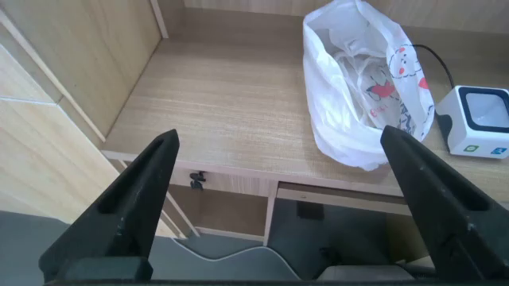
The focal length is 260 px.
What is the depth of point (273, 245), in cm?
102.0
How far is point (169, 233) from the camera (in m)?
0.964
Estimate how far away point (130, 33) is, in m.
0.491
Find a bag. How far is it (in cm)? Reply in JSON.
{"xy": [349, 136], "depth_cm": 37.5}
